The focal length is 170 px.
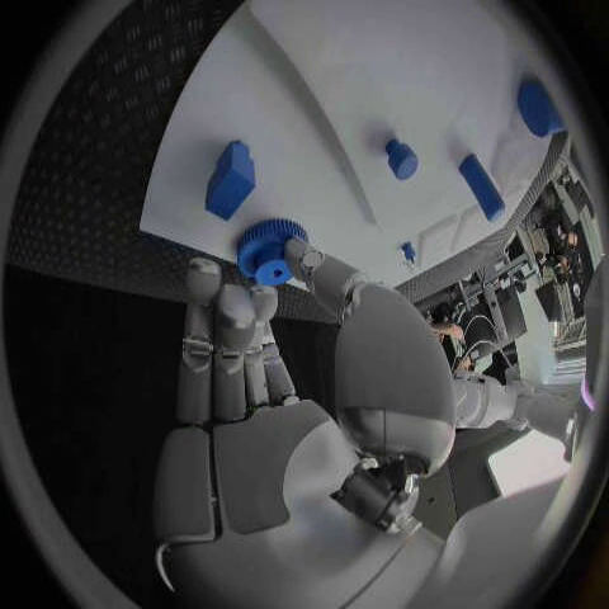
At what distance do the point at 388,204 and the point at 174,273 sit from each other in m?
0.19

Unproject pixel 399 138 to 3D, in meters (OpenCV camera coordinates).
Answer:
(0.050, -0.066, 0.062)

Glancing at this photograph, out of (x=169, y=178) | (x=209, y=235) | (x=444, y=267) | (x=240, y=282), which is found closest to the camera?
(x=169, y=178)

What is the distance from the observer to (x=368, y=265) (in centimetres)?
21.5

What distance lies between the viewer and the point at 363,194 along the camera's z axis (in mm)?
109

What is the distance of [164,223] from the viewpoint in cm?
8.7

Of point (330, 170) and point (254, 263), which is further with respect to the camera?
point (254, 263)

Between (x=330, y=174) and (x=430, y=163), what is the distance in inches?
2.60

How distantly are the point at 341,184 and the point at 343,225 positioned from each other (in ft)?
0.13

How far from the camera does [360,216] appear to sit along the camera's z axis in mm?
129

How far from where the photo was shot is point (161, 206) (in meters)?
0.08

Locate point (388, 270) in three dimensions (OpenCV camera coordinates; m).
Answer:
(0.142, -0.042, 0.248)

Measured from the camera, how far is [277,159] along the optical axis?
0.08m

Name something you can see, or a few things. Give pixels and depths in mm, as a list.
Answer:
- gear (269, 251): 119 mm

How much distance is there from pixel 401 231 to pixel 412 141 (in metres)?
0.11

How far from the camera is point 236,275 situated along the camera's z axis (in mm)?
169

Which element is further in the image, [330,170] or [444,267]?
[444,267]

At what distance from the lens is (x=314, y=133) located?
69 millimetres
